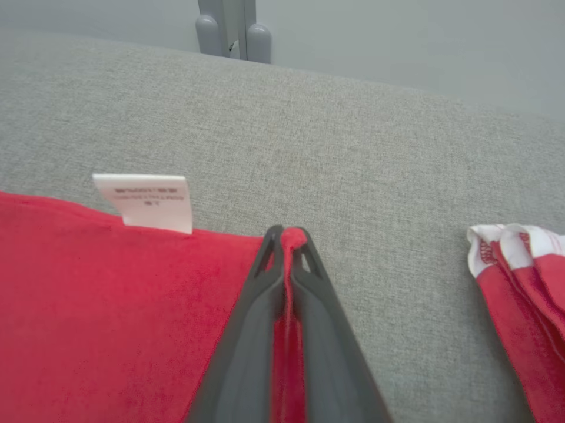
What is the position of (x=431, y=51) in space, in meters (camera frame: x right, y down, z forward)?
(0.238, -0.256, 0.461)

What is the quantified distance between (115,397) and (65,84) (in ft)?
0.68

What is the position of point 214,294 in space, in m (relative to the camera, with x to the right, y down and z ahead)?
(-0.031, 0.038, 0.133)

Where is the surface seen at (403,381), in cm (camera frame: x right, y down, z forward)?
(5.3, 7.5, 12.7)

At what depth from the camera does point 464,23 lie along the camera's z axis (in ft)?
1.37

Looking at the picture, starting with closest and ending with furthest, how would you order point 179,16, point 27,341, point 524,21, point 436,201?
point 27,341 → point 436,201 → point 524,21 → point 179,16

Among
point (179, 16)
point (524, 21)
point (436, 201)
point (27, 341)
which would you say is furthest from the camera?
point (179, 16)

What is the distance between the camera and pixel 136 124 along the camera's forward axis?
0.18 m

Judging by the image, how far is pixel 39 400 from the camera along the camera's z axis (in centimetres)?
10.9

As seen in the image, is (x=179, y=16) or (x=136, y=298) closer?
(x=136, y=298)

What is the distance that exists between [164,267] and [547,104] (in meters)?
0.68

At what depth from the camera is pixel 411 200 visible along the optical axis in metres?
0.17

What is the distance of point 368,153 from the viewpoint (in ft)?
0.62

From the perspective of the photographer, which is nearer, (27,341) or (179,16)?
(27,341)

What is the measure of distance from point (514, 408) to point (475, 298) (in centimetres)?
4.9

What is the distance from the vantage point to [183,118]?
0.630ft

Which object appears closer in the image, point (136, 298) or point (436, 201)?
point (136, 298)

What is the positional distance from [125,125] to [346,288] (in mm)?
167

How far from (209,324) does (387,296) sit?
8.6 centimetres

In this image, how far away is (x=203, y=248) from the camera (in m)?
0.14

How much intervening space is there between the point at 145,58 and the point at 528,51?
547 millimetres

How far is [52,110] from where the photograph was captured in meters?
0.19

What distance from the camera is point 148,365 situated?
118 mm
